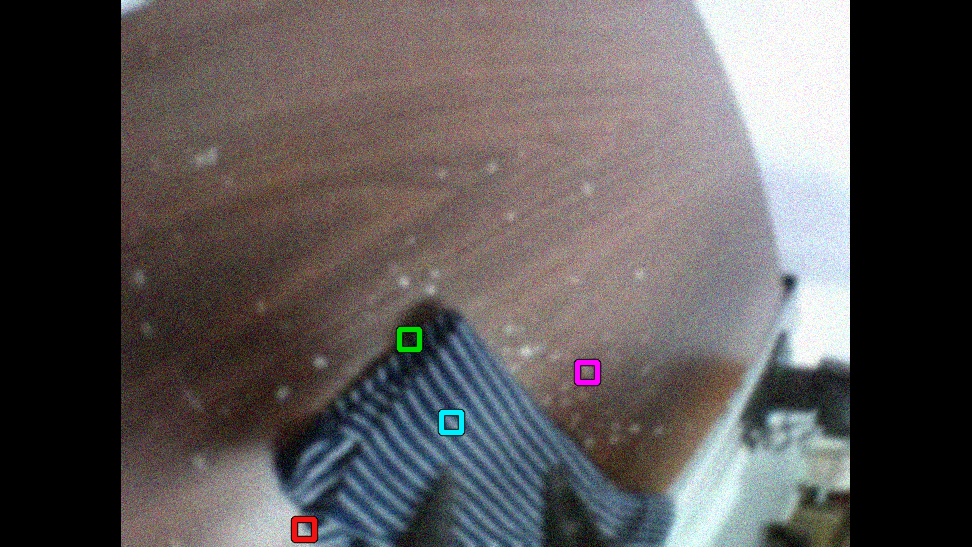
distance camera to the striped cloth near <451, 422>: 15.0 cm
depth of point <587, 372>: 20.9 cm
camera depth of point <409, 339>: 15.3 cm
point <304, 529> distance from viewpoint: 12.0 cm
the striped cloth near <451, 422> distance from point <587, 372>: 9.2 cm
